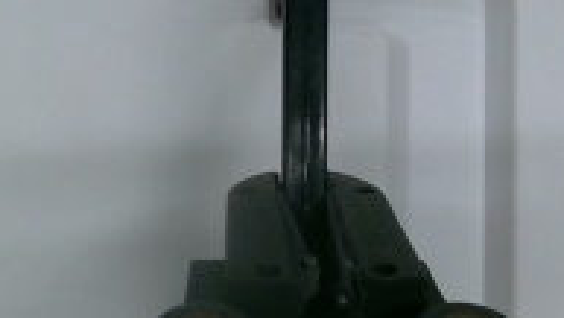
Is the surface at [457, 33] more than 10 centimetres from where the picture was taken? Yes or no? Yes.
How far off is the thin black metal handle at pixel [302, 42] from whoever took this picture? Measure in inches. 4.1 inches.
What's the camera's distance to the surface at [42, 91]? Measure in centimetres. 16.4 centimetres.
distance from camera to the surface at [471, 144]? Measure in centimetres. 19.1 centimetres.
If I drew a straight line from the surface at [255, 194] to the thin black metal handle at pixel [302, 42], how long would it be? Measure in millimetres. 27 millimetres.
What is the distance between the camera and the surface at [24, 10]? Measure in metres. 0.163 metres.
